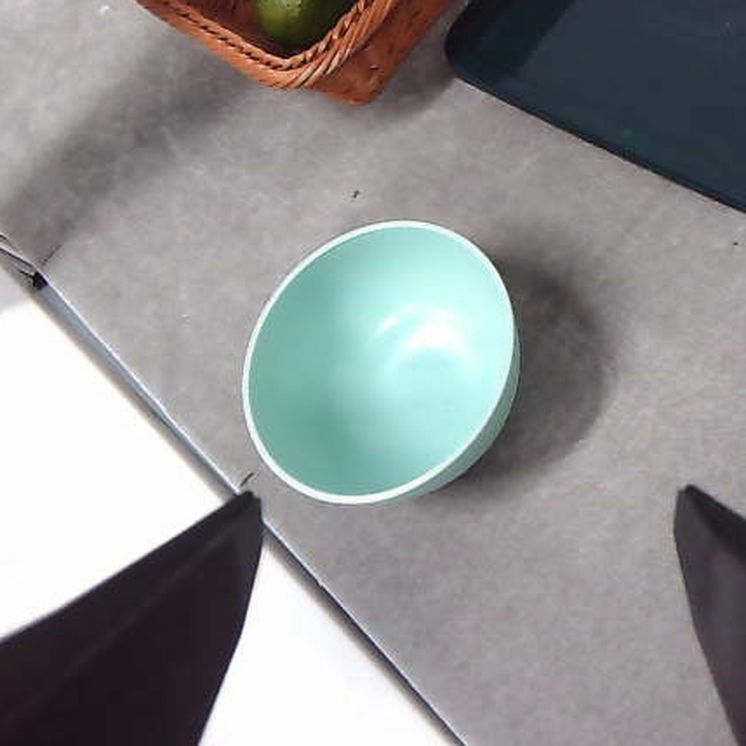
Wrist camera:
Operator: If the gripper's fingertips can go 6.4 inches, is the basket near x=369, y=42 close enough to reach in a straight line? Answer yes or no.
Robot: No
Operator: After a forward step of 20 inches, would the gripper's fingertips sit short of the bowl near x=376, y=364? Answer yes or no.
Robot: No
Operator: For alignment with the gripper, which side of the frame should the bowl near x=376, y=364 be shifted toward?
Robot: Right
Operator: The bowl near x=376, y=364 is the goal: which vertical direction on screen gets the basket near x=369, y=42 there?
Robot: Down
